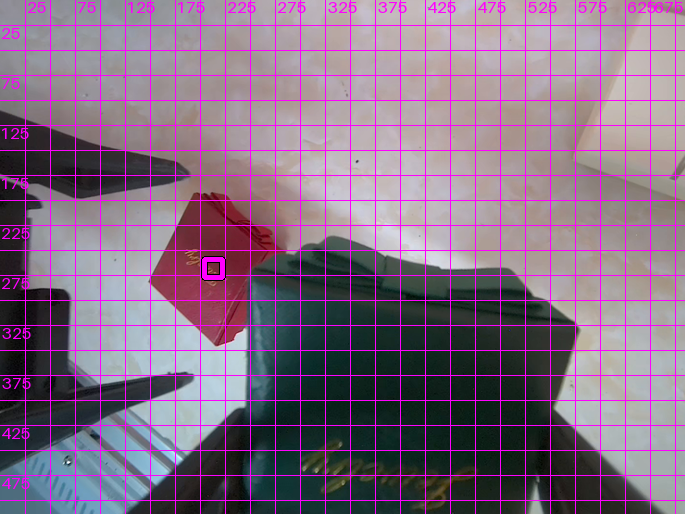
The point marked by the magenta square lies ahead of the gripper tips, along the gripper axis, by 16.1 centimetres.
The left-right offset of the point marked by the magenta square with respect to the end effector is 14.1 centimetres to the left.
